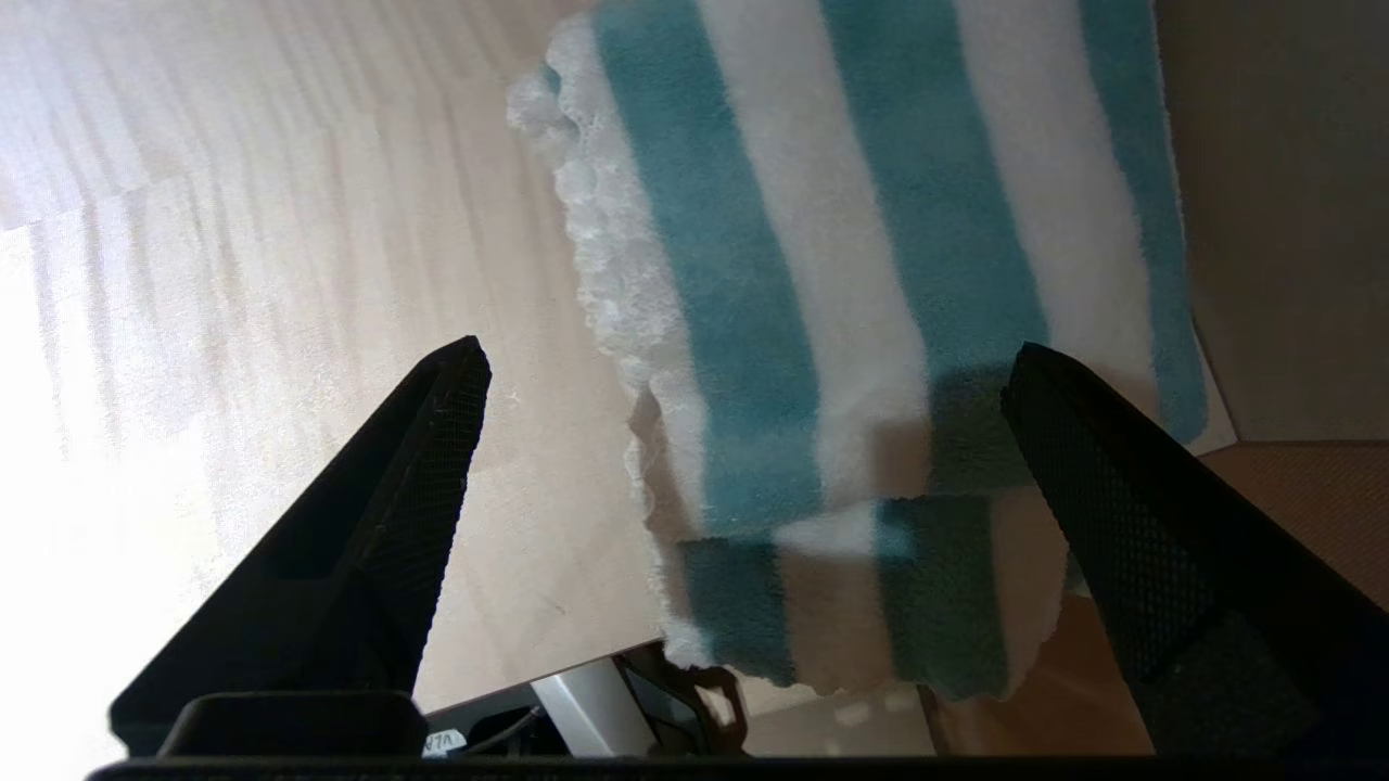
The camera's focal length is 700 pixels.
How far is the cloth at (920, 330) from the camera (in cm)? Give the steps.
Real size ~ 14.9 cm
Edges: (620, 376), (1187, 290)
Size in pixels = sqrt((1187 - 620)**2 + (376 - 290)**2) = 573 px
Depth = focal length * real size / size in pixels = 700 * 14.9 / 573 = 18.2 cm
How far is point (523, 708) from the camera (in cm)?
22.4
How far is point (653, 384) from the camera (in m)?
0.181
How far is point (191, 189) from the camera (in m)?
0.241
